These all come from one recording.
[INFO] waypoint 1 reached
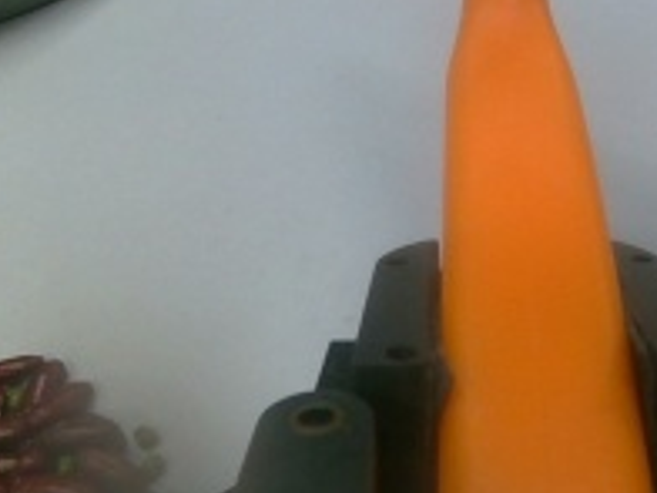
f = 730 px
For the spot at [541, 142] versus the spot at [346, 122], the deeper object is the spot at [346, 122].
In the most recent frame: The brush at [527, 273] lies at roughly 81 millimeters from the camera.
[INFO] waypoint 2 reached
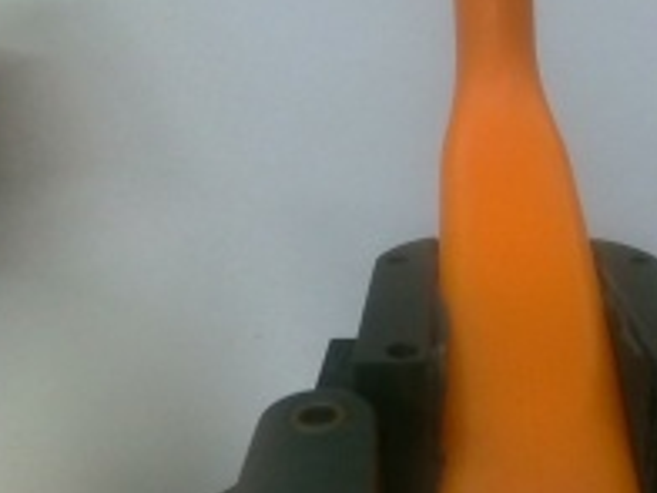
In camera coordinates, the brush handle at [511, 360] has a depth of 84 millimeters.
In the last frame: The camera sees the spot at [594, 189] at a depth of 226 millimeters.
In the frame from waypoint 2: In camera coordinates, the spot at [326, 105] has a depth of 287 millimeters.
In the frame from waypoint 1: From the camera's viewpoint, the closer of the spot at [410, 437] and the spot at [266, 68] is the spot at [410, 437].
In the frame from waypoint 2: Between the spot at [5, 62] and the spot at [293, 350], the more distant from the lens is the spot at [5, 62].
